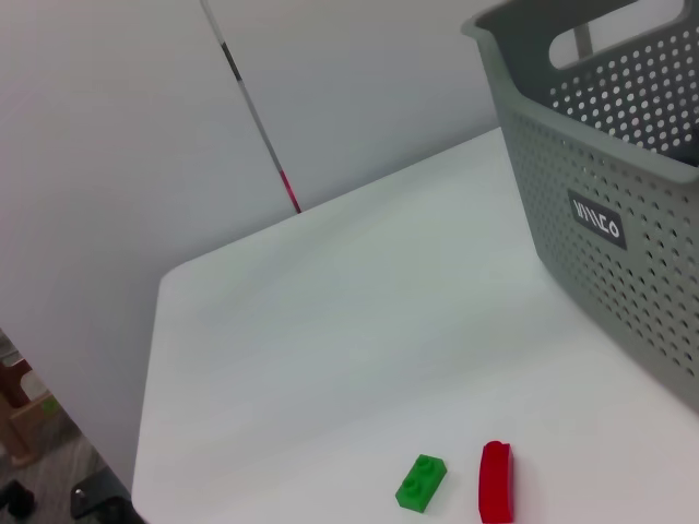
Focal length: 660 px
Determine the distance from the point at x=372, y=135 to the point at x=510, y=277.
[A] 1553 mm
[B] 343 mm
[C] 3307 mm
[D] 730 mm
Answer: B
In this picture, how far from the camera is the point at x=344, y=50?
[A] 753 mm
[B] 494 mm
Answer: A
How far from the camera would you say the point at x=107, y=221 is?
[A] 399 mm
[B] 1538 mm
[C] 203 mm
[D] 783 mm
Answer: D
